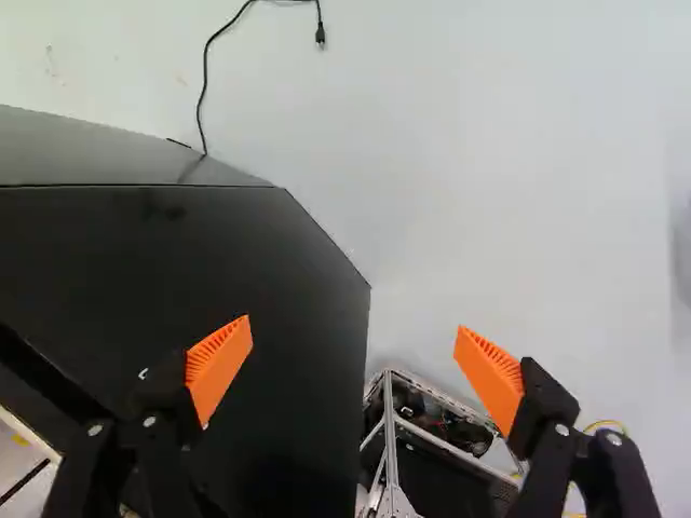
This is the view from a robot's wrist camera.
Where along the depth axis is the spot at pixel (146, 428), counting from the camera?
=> about 99 mm
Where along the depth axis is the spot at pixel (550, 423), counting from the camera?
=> about 105 mm
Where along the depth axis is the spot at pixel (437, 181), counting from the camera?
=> about 860 mm
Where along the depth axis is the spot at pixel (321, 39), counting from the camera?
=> about 768 mm
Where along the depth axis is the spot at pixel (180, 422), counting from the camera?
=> about 111 mm
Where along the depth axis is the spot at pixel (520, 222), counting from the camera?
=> about 873 mm
